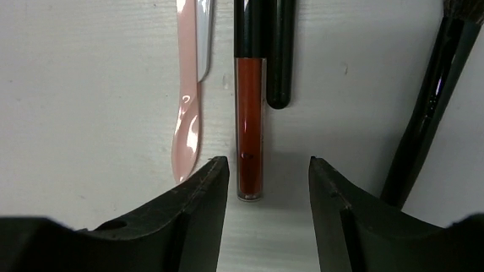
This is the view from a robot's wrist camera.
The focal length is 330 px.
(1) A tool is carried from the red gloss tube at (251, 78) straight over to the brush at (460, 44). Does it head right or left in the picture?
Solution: right
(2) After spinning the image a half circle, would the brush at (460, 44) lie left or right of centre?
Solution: left
